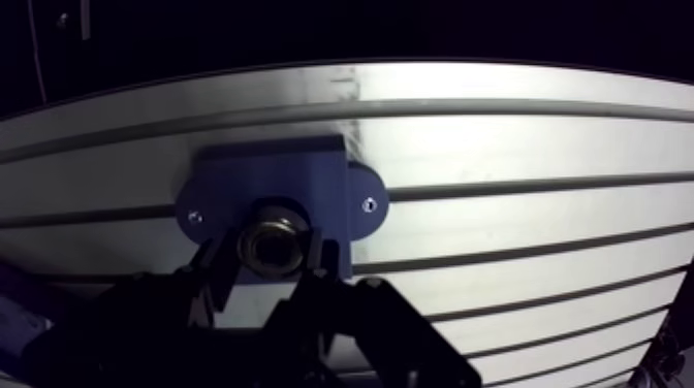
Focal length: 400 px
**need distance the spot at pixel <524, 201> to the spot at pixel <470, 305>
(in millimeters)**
about 85 millimeters

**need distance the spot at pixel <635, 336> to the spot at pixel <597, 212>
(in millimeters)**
about 200 millimeters

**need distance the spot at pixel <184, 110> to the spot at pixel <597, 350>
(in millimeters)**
about 405 millimeters

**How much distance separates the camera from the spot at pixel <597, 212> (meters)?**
about 0.236 meters

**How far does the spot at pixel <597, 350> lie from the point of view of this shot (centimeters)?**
about 31.3 centimeters

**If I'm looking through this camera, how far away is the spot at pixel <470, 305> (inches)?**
about 10.4 inches

